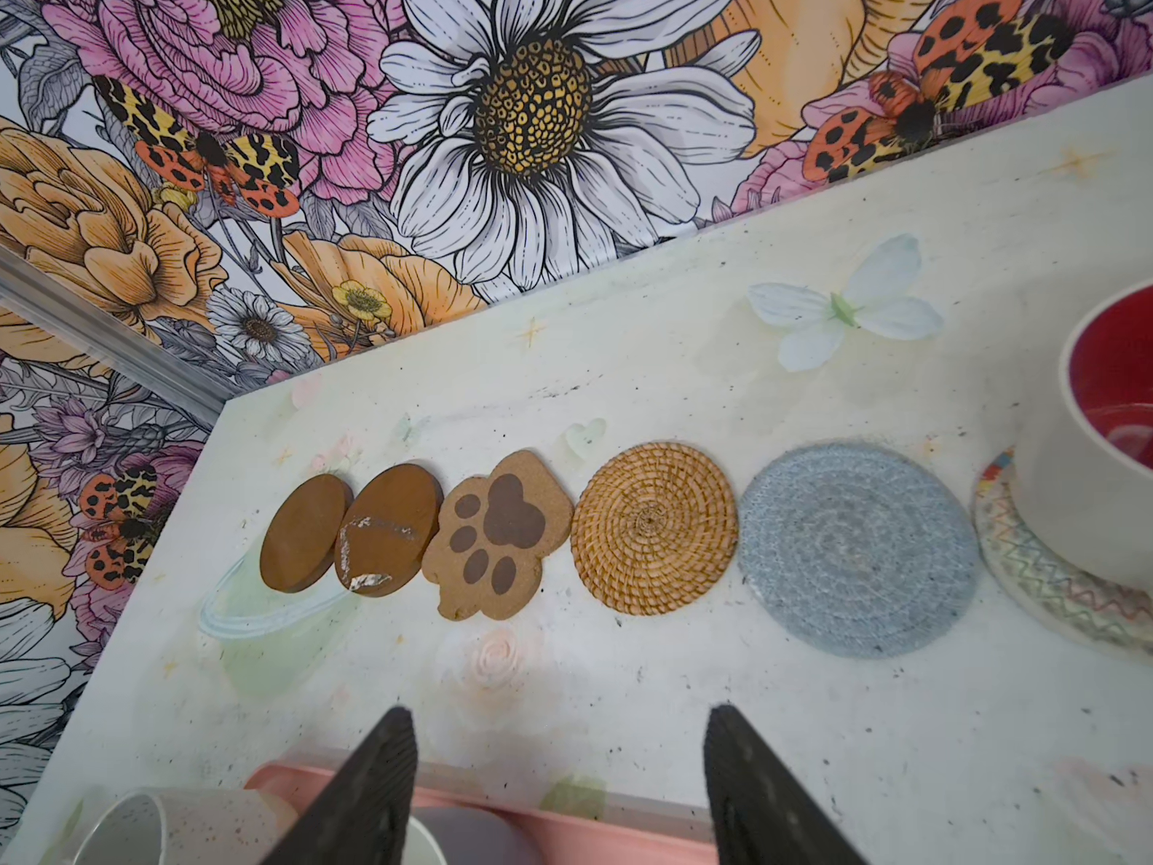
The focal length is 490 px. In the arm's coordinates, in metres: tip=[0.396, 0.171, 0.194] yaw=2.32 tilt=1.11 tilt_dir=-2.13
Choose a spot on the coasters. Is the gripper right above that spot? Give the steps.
Coasters: at (654, 528)
Spot straight below the gripper: (736, 769)
Offset right in the picture ≈ -0.026 m
Offset up in the picture ≈ 0.119 m
Picture right, in the arm's axes = (cos(yaw), sin(yaw)) = (cos(2.32), sin(2.32)) = (-0.681, 0.732)
Picture up, in the arm's axes = (-sin(yaw), cos(yaw)) = (-0.732, -0.681)
Move = offset right × picture right + offset up × picture up = -0.026 × (-0.681, 0.732) + 0.119 × (-0.732, -0.681) = (-0.069, -0.100) m
Target = tip + move = (0.396, 0.171) + (-0.069, -0.100) = (0.327, 0.071) m
Distance to move = √((-0.069)² + (-0.100)²) = 0.121 m
Lined up (within 0.02 m)? 0.121 ≥ 0.02, so no
